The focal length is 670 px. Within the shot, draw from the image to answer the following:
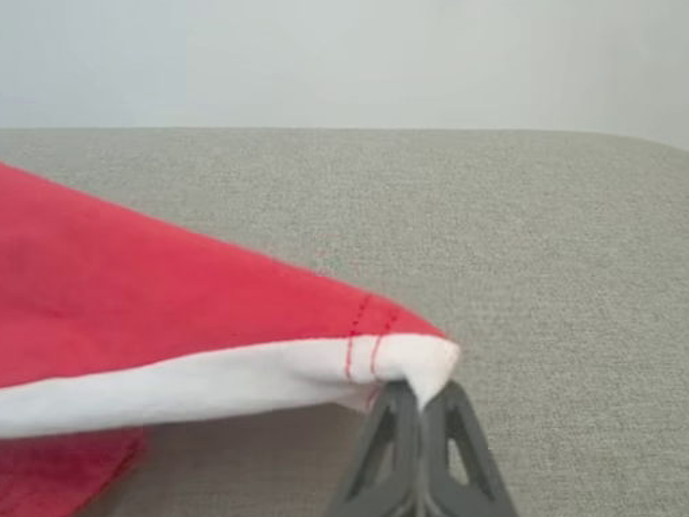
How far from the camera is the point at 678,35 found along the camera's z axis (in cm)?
57.9

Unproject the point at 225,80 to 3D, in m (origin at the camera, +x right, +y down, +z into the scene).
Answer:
(-0.094, -0.144, 0.608)

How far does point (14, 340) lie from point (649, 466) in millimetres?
185

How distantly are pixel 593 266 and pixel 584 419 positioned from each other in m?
0.105

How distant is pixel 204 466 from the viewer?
0.665 feet

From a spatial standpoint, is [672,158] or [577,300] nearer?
[577,300]

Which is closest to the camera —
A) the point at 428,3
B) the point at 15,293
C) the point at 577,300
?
the point at 15,293

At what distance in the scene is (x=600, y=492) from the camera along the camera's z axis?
0.607ft

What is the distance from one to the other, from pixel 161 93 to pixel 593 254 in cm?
42.4

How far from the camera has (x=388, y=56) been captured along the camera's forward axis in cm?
59.5

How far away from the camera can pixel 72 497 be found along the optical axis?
0.621ft

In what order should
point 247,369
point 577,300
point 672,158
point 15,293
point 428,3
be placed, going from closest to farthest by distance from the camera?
point 247,369, point 15,293, point 577,300, point 672,158, point 428,3

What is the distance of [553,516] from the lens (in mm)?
178

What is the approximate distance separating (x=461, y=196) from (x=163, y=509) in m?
0.237

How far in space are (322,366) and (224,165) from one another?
312 millimetres

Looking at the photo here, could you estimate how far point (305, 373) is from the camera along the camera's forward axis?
12.0cm

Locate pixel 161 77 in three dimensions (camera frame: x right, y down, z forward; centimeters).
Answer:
(-14.6, -14.4, 60.8)

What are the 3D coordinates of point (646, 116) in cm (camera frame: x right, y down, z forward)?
(27.6, -13.1, 60.6)

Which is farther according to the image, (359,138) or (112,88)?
(112,88)

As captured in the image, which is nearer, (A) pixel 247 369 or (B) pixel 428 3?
(A) pixel 247 369

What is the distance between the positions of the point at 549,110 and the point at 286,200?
0.338m

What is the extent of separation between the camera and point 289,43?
595mm

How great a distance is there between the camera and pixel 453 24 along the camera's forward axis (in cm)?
58.4
